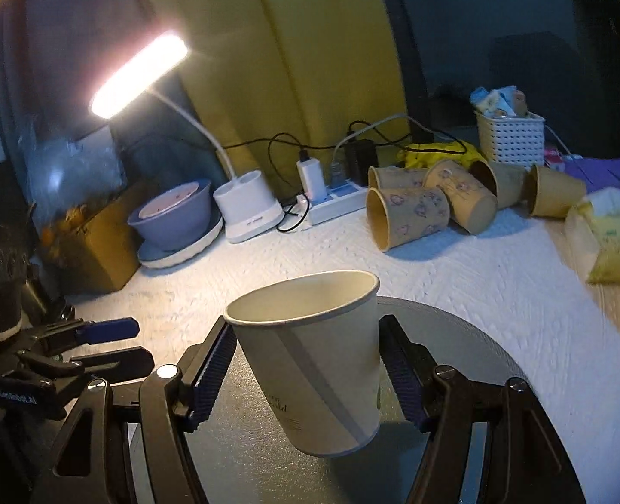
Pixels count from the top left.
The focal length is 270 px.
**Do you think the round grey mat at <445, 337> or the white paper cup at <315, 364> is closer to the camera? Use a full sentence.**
For the round grey mat at <445, 337> versus the white paper cup at <315, 364>, closer to the camera is the white paper cup.

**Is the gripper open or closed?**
The gripper is partly open, with its fingers on either side of a paper cup.

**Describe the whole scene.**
A pale paper cup sits between two black gripper fingers above a round grey surface on a white-covered table. Behind it are a lit desk lamp, a blue bowl, a power strip with cables and several brown paper cups lying on their sides. A yellow curtain hangs at the back, and a white basket stands to the right.

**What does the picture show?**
A black gripper has a pale paper cup between its fingers on a cluttered table lit by a desk lamp.

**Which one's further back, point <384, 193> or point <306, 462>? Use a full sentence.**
Of point <384, 193> and point <306, 462>, the more remote from the camera is point <384, 193>.

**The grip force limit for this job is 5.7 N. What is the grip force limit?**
5.7 N

